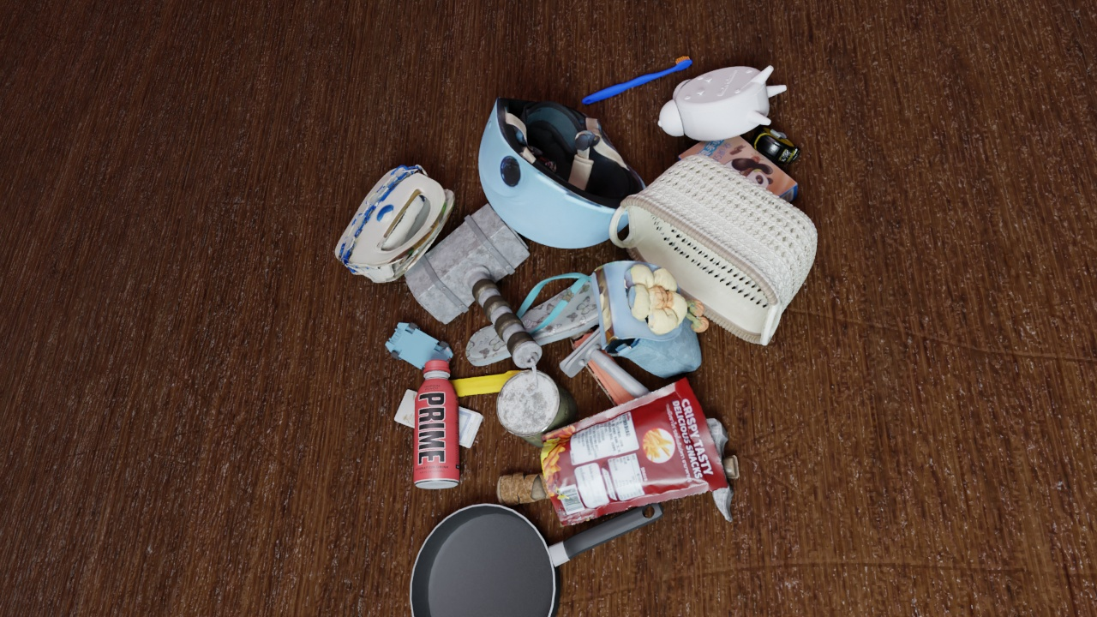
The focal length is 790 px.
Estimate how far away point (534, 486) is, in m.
0.978
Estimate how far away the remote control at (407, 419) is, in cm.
114.8
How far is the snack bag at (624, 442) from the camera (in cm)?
95.1
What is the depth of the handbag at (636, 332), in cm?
97.8
